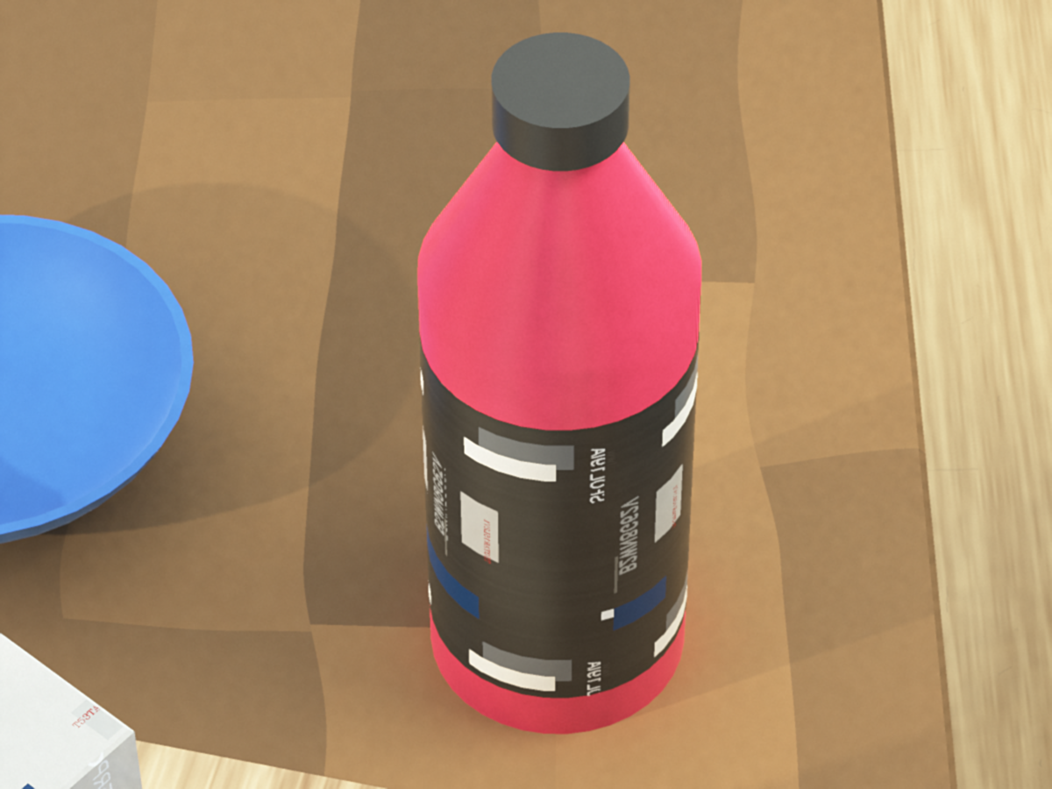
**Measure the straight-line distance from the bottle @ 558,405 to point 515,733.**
Point 515,733 lies at a distance from the bottle @ 558,405 of about 124 mm.

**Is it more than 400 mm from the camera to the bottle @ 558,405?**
yes

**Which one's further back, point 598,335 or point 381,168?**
Of point 598,335 and point 381,168, the one with the larger depth is point 381,168.

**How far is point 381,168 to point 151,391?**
From point 381,168 to point 151,391 it is 115 mm.

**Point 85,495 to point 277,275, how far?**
Straight-line distance, point 85,495 to point 277,275: 116 mm.

